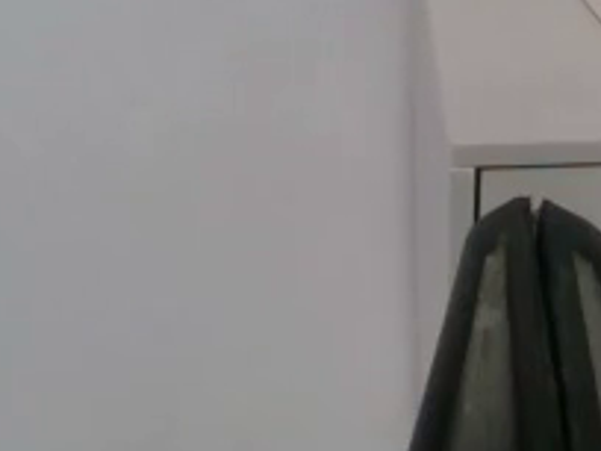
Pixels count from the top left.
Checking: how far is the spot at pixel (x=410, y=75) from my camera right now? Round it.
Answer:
Approx. 63 centimetres.
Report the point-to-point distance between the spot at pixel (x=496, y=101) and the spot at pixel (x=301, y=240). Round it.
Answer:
Approx. 35 centimetres.
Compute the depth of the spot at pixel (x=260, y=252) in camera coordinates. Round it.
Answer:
Approx. 71 centimetres.
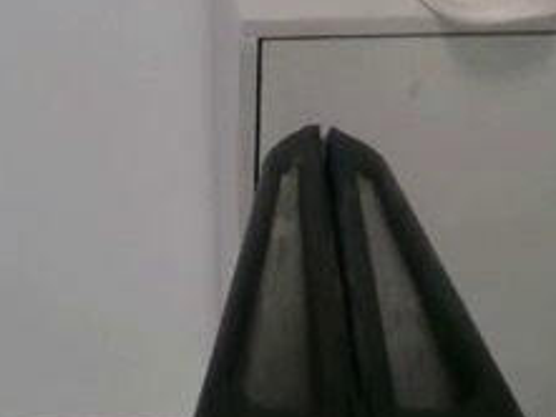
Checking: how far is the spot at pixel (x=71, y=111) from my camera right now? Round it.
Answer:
Approx. 73 centimetres.
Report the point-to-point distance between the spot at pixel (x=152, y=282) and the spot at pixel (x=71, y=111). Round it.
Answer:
Approx. 22 centimetres.
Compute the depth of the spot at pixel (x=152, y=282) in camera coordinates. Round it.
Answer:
Approx. 86 centimetres.
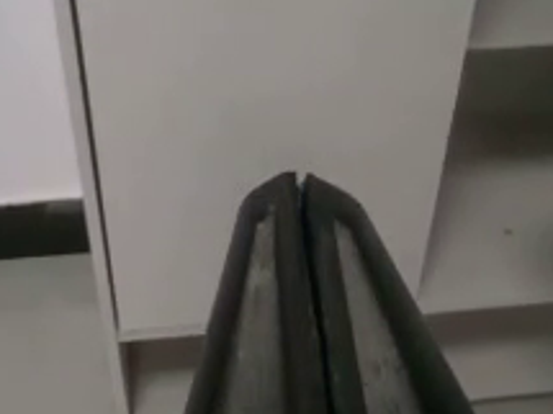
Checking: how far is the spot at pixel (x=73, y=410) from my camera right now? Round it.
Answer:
Approx. 74 centimetres.
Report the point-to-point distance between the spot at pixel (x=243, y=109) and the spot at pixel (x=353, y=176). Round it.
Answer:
Approx. 10 centimetres.
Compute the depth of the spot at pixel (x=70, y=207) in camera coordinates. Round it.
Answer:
Approx. 84 centimetres.
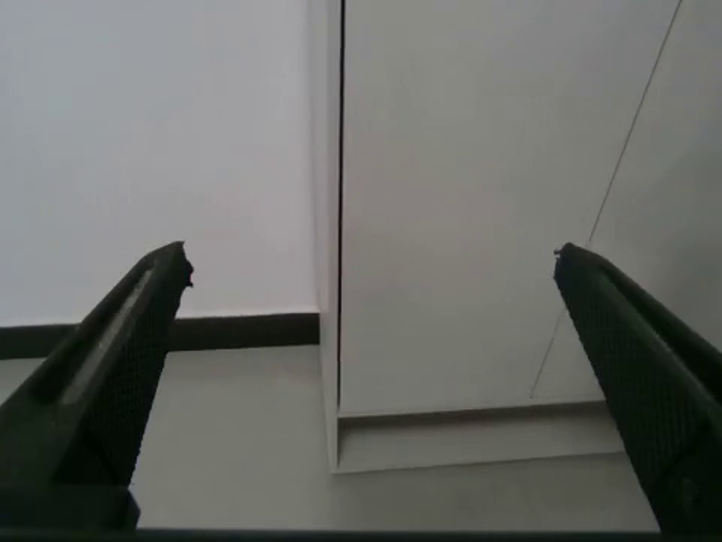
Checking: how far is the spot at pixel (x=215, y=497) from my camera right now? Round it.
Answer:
Approx. 63 centimetres.
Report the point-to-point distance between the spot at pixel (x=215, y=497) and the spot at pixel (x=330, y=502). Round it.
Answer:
Approx. 15 centimetres.
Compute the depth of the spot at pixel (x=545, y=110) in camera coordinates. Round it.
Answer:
Approx. 40 centimetres.
